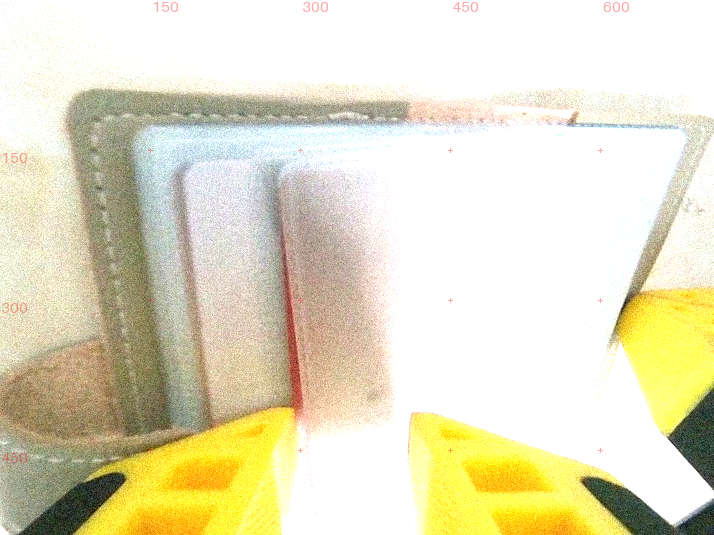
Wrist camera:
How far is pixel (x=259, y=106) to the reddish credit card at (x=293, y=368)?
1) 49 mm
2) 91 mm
1) 49 mm
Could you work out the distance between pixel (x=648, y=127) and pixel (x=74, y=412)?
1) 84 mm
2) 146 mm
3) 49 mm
2) 146 mm
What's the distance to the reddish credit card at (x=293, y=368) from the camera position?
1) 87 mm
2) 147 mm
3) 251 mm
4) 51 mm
1) 87 mm
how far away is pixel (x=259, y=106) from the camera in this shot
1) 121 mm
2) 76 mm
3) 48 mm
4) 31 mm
2) 76 mm
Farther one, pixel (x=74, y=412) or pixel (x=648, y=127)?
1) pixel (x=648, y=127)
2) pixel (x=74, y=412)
1) pixel (x=648, y=127)
